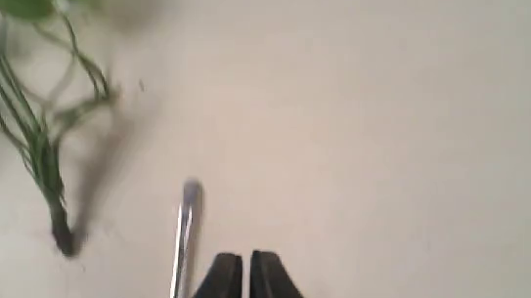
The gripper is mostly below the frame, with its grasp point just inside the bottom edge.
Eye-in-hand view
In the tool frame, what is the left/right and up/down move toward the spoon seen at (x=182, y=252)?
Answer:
0.045 meters left / 0.111 meters down
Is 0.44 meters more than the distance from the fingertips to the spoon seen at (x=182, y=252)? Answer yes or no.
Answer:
yes
